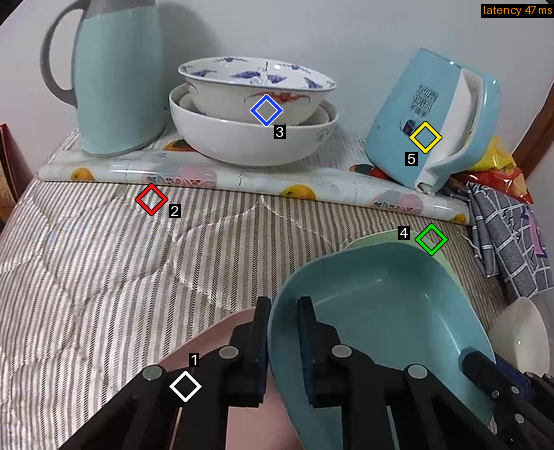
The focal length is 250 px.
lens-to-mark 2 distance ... 23cm.
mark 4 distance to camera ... 27cm.
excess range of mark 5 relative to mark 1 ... 20cm.
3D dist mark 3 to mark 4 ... 25cm.
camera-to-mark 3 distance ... 21cm.
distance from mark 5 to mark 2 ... 33cm.
